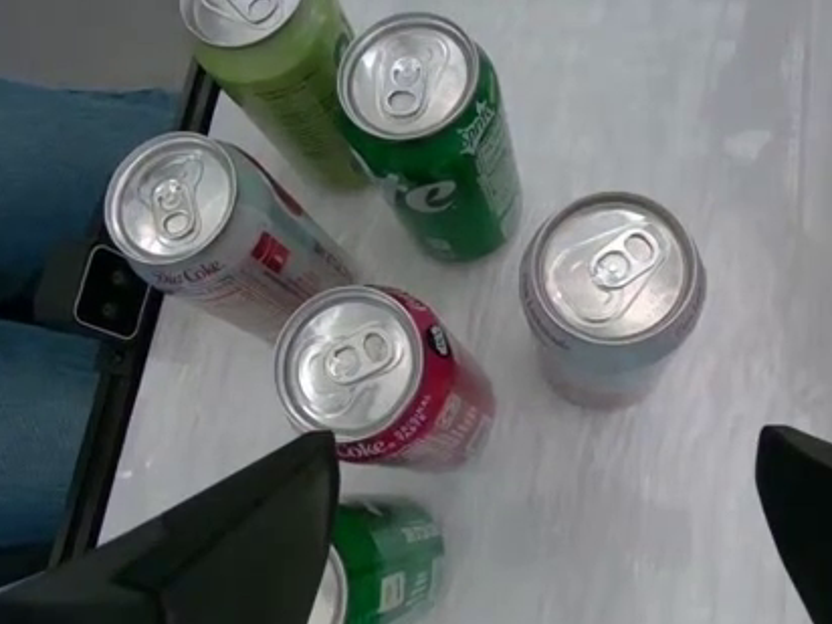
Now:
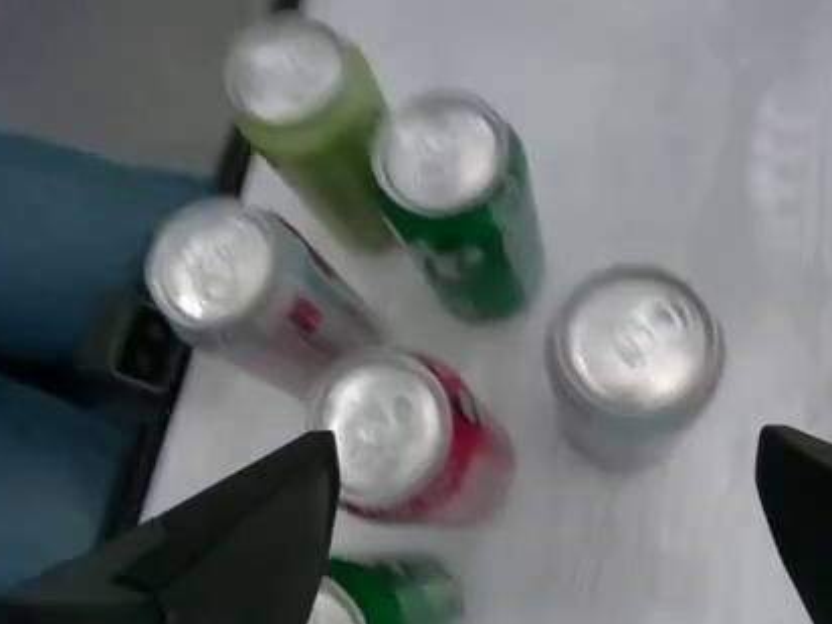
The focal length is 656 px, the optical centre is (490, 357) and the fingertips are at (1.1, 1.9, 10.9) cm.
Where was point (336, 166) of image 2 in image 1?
[299, 96]
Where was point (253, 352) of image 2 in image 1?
[219, 292]
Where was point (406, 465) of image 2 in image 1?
[381, 404]
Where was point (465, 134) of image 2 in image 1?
[434, 57]
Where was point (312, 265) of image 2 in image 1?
[276, 200]
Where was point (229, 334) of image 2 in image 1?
[192, 273]
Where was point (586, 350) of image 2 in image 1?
[563, 281]
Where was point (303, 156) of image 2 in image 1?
[264, 84]
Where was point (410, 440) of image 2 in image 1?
[383, 378]
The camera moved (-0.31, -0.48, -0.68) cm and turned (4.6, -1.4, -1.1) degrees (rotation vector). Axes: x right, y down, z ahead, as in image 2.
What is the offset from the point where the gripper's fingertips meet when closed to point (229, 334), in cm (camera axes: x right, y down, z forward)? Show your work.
Same point in image 1: (192, 273)
Lens distortion: small
With the camera's turn undone = (192, 273) rotated by (-4.6, 1.4, 1.1) degrees = (214, 321)
Parallax in x = 214 − 229 = -15 px
Pixels from centre = 214 − 490 = -276 px
Depth = (focal length × move right − pixels from centre × move ahead) ÷ parallax = (656 × (-0.31) − (-276) × (-0.68)) ÷ (-15) = (-203.36 − 187.68) ÷ (-15) = -391.04 ÷ (-15) = 26.1 cm
Right of the camera = (x − centre x) × depth ÷ focal length = (229 − 490) × 26.1 ÷ 656 = -10.4 cm
Down from the camera = (y − centre y) × depth ÷ focal length = (334 − 357) × 26.1 ÷ 656 = -0.9 cm
Offset = (right, down, depth) − fingertips = (-10.4, -0.9, 26.1) − (1.1, 1.9, 10.9) = (-11.5, -2.8, 15.2) cm
Would the fingertips close on that exact spot? no
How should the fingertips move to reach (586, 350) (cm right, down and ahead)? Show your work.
Same point in image 1: (563, 281)
Lens distortion: small
With the camera's turn undone = (563, 281) rotated by (-4.6, 1.4, 1.1) degrees = (580, 335)
Parallax in y = 335 − 350 = -15 px
Pixels from centre = 335 − 357 = -22 px
Depth = (focal length × move down − pixels from centre × move ahead) ÷ parallax = (656 × (-0.48) − (-22) × (-0.68)) ÷ (-15) = (-314.88 − 14.96) ÷ (-15) = -329.84 ÷ (-15) = 22.0 cm
Right of the camera = (x − centre x) × depth ÷ focal length = (586 − 490) × 22.0 ÷ 656 = 3.2 cm
Down from the camera = (y − centre y) × depth ÷ focal length = (350 − 357) × 22.0 ÷ 656 = -0.2 cm
Offset = (right, down, depth) − fingertips = (3.2, -0.2, 22.0) − (1.1, 1.9, 10.9) = (2.1, -2.1, 11.1) cm
Would the fingertips close on that exact spot? no
